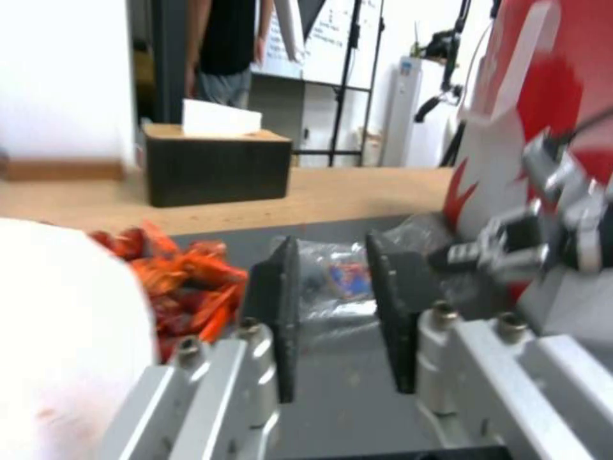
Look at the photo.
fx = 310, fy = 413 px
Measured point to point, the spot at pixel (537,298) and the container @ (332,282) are 24.0 centimeters apart.
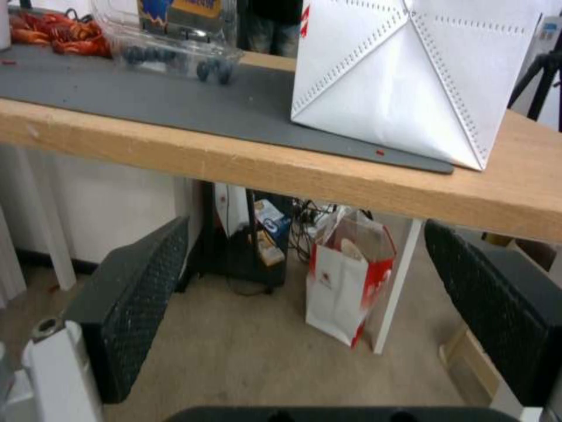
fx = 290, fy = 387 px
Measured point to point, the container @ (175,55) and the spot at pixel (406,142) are 34.5 centimeters apart.
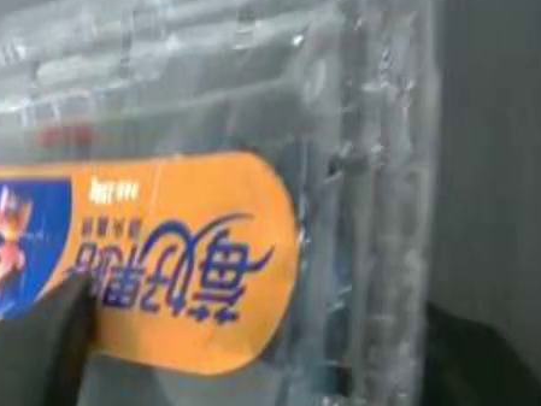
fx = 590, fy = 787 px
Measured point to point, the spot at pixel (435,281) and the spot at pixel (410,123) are 3.4 centimeters apart.
